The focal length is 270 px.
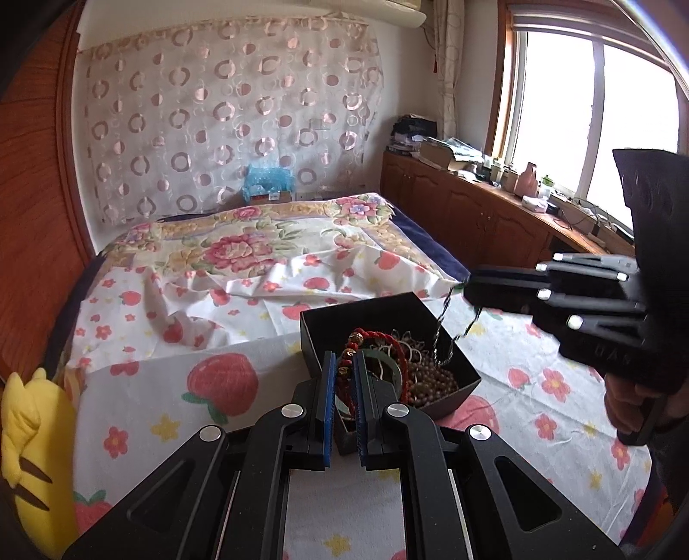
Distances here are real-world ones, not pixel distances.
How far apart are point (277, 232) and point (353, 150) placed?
4.022 ft

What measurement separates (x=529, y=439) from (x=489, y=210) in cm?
138.7

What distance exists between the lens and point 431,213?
1.73 meters

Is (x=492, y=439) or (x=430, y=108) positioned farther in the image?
(x=430, y=108)

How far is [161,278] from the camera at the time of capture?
0.74 metres

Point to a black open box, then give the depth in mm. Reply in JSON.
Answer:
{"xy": [457, 369], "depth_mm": 226}

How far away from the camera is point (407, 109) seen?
180.7cm

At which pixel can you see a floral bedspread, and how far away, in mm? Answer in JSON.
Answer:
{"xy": [241, 250], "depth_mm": 960}

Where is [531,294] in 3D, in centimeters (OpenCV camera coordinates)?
(9.9, 0.0, 11.6)

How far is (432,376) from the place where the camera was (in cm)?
23.6

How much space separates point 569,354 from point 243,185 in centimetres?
204.4

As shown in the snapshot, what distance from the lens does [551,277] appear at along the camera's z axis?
0.413 ft

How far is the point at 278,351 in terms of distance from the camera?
0.28 metres

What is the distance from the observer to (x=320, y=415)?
0.259 ft

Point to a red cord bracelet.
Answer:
(398,349)

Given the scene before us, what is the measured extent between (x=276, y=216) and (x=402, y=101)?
1585 millimetres

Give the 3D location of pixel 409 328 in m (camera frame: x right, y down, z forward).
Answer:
(0.071, 0.039, 0.284)

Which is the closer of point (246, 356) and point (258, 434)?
point (258, 434)

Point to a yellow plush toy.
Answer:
(30, 440)

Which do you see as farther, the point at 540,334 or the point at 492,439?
the point at 540,334

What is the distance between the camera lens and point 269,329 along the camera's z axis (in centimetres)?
64.0
